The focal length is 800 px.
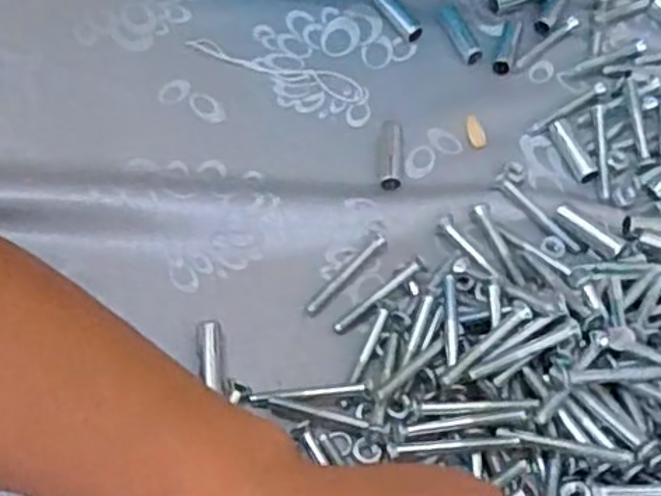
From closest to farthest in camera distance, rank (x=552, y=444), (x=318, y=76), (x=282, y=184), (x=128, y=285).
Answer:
(x=552, y=444) < (x=128, y=285) < (x=282, y=184) < (x=318, y=76)

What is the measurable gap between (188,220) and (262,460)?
0.161 metres

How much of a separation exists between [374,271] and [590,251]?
11.5cm

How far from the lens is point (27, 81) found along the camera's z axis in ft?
1.468

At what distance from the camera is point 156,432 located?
0.274m

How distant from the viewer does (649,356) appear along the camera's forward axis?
365 millimetres

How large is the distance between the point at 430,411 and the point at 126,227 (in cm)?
17.2

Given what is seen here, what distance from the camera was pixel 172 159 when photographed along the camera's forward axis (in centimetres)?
42.3

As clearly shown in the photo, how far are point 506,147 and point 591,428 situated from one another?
173 millimetres

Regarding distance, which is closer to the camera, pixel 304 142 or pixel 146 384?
pixel 146 384

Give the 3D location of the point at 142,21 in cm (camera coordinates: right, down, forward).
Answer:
(-11.2, -13.2, 47.7)

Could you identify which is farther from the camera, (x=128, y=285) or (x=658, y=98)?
(x=658, y=98)

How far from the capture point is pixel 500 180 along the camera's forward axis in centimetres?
43.6

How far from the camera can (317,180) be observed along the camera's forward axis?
1.405 feet

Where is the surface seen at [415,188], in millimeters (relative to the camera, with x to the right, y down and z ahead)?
(45, -31, 434)

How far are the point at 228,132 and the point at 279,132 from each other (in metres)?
0.028

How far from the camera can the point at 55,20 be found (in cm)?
46.9

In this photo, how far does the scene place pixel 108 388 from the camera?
11.18 inches

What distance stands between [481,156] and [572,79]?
0.088m

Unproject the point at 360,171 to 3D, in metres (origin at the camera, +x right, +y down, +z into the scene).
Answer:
(0.016, -0.040, 0.434)

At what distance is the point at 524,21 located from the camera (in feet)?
1.673

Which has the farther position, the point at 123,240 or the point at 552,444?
the point at 123,240

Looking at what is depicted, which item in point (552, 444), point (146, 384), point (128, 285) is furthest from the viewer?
point (128, 285)
